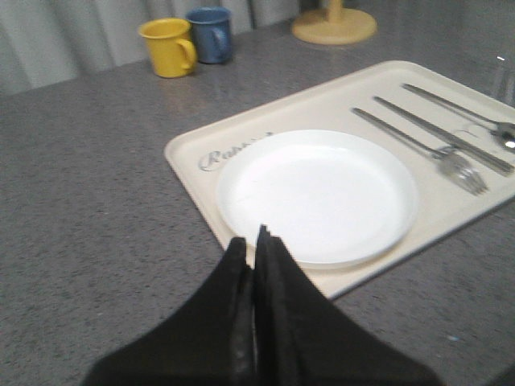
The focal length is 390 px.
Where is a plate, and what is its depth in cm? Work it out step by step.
Pixel: (318, 194)
Endpoints: (230, 156), (405, 236)
Span in pixels = √((405 - 230)² + (236 - 156)²) = 192 px
True span ≈ 18.7 cm
Distance = focal length × true span / span in pixels = 390 × 18.7 / 192 = 38.0 cm
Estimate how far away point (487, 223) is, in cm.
34.7
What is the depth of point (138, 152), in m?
0.478
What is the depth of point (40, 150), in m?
0.501
